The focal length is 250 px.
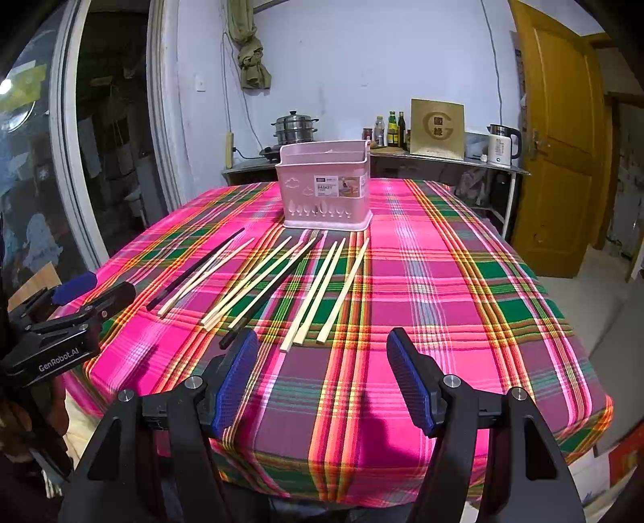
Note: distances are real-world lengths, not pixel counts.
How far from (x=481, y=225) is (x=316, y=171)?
0.306 meters

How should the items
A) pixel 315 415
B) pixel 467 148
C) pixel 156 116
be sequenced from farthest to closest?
pixel 467 148 → pixel 156 116 → pixel 315 415

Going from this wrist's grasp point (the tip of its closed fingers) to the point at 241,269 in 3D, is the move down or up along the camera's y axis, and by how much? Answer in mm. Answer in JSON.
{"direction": "up", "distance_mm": 37}

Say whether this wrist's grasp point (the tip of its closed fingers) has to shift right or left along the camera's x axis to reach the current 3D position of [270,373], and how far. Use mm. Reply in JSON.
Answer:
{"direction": "left", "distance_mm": 40}

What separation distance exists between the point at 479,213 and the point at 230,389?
1790 millimetres

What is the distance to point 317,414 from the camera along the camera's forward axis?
0.149 meters

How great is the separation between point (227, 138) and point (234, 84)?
0.440 meters

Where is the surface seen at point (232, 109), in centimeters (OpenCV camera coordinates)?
(-58.3, -107.2, 132.2)

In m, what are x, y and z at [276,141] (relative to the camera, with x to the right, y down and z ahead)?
(-0.333, -0.984, 1.688)

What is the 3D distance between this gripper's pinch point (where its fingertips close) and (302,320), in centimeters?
10.1

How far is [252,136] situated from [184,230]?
1462 mm

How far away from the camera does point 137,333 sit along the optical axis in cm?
21.9

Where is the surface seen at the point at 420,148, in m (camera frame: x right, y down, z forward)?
(0.528, -0.642, 1.121)

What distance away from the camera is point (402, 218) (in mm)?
419

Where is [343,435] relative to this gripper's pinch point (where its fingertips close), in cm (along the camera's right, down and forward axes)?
(1.4, 7.0, 0.4)

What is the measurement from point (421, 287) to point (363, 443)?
177 millimetres

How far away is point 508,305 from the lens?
208 millimetres

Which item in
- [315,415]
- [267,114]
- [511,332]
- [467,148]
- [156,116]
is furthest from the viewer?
[267,114]

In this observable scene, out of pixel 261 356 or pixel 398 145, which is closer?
pixel 261 356

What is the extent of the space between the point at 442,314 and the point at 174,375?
10.02 inches

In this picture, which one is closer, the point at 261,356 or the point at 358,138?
the point at 261,356

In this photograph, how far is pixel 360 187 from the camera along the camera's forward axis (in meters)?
0.354

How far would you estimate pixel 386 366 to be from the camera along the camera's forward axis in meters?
0.178

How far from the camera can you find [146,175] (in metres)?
1.526

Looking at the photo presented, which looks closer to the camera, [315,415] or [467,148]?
[315,415]

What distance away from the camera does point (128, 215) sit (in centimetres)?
238.8

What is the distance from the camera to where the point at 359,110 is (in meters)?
1.434
